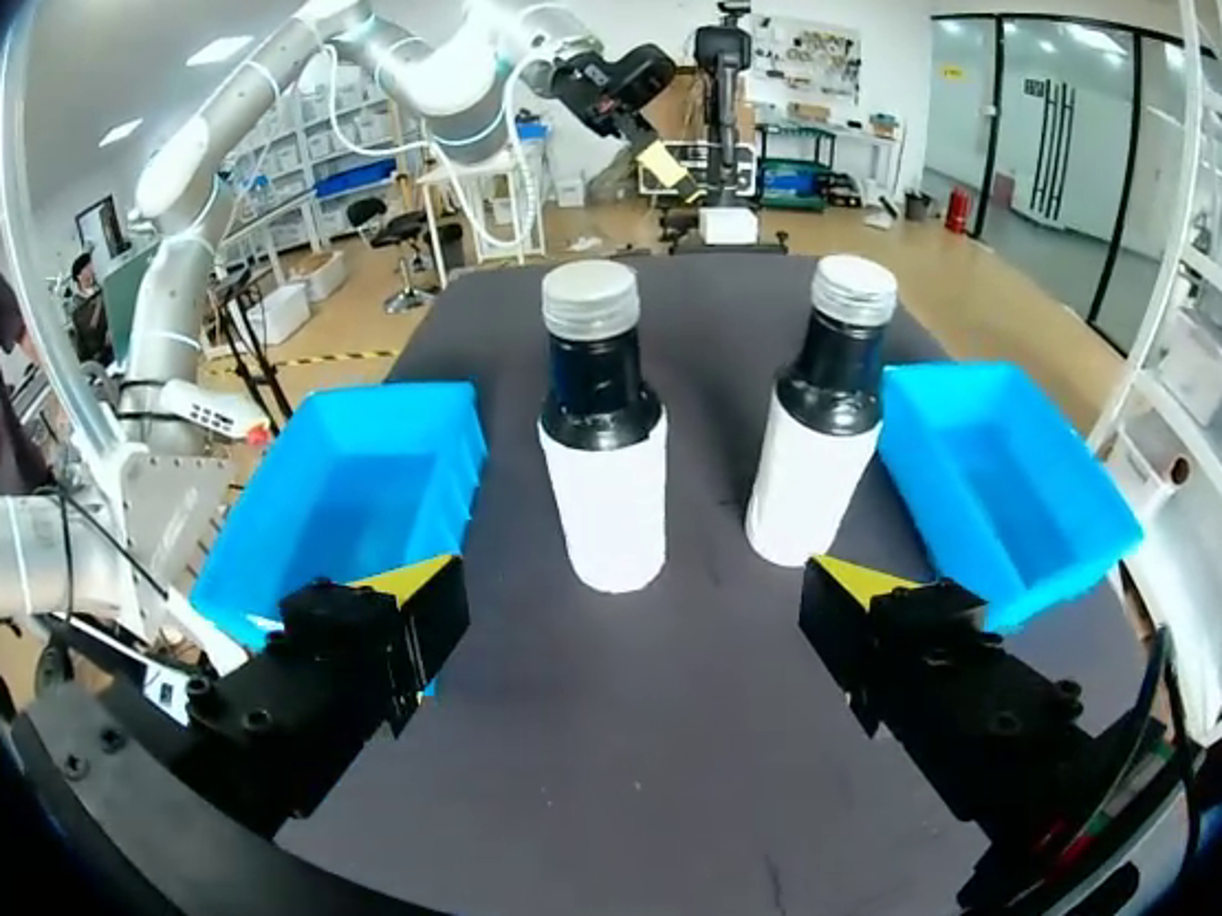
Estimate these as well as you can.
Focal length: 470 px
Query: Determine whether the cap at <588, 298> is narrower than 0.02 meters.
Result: nope
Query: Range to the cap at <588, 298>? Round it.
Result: Depth: 17 centimeters.
